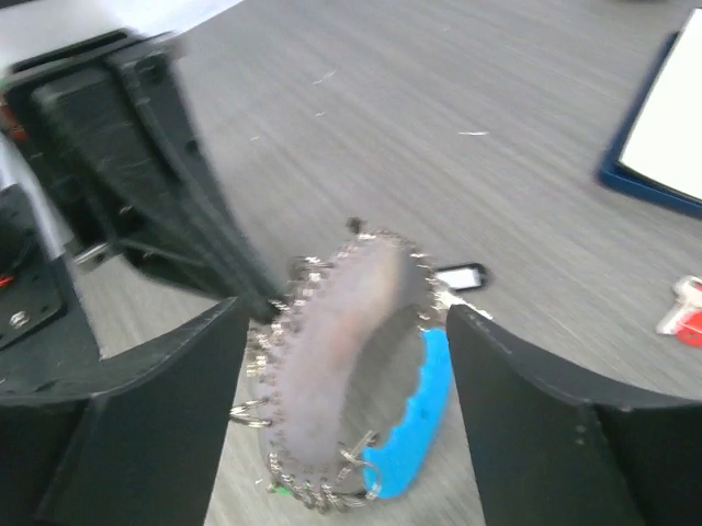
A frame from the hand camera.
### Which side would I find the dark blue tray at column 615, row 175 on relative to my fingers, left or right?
right

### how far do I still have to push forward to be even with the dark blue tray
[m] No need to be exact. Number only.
0.18

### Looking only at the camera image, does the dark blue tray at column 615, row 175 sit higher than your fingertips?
yes

